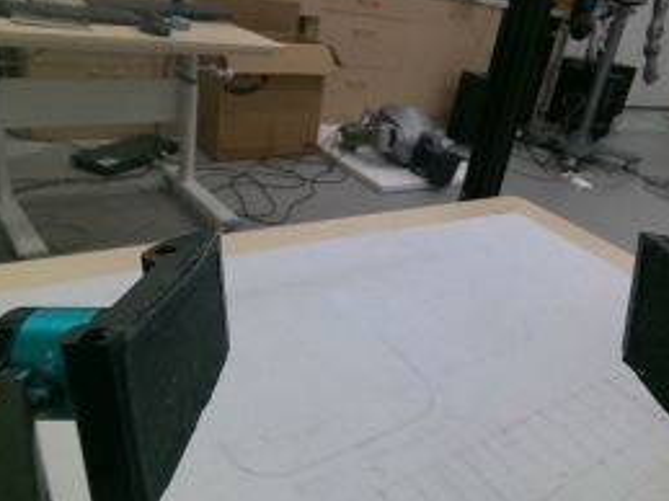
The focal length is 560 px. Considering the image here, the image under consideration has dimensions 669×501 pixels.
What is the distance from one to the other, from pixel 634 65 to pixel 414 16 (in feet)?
6.906

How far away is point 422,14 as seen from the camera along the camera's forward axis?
304.6 centimetres

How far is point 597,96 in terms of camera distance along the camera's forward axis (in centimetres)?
334.2

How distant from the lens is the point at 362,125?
2761 millimetres

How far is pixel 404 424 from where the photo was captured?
34.7 centimetres

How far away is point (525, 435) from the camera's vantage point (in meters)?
0.352

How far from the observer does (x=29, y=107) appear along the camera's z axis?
1.718 meters

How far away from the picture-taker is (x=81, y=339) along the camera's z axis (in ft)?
0.215

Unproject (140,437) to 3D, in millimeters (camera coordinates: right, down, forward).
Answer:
(-23, 22, 69)

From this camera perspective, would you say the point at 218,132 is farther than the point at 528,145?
No

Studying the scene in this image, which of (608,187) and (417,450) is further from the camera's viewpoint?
(608,187)

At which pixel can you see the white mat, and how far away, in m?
[380,355], 0.406 m

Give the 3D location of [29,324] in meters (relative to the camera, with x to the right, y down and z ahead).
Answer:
(-0.042, 0.010, 0.080)

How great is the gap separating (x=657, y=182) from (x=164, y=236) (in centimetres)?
287.3

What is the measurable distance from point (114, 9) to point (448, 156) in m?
1.451

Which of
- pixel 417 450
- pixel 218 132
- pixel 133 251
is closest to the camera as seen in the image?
pixel 417 450

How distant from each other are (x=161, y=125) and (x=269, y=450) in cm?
235.3

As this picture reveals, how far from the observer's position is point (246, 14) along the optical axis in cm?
255.4
